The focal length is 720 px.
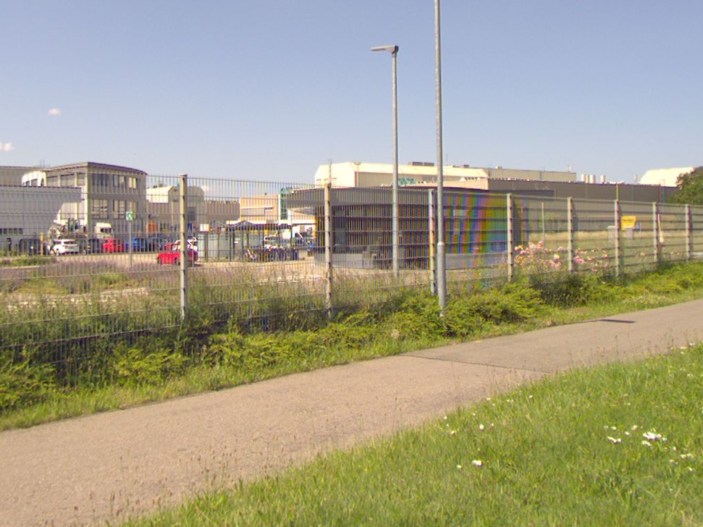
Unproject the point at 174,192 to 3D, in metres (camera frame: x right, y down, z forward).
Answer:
(-1.95, -0.75, 7.71)

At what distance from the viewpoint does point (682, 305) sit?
1490 centimetres

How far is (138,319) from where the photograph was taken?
7.50m

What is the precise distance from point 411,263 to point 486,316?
4.61ft

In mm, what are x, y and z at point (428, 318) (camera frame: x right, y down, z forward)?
(1038, 729, 10499)

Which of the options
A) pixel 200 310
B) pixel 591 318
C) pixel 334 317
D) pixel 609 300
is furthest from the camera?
pixel 609 300

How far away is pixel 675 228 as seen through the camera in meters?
20.5

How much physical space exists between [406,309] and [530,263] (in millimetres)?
4740

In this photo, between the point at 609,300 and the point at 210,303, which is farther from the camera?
the point at 609,300

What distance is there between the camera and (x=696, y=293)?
17.3 metres

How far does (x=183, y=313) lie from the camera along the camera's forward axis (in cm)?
794

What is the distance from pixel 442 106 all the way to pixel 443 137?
0.44 metres

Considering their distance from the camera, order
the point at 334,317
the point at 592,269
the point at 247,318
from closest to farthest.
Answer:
the point at 247,318 < the point at 334,317 < the point at 592,269

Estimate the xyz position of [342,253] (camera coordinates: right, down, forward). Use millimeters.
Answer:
(-142, -132, 9938)

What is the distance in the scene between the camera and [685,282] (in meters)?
18.8

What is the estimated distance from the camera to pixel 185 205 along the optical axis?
7.85 metres

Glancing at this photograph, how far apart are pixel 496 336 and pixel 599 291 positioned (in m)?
5.61

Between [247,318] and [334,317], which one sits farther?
[334,317]

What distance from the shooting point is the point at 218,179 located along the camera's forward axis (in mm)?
8320

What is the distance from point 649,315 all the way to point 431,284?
377cm

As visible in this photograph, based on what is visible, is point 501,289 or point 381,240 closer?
point 381,240

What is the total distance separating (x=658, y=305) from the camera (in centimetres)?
1466

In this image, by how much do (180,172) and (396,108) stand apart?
8.13 meters
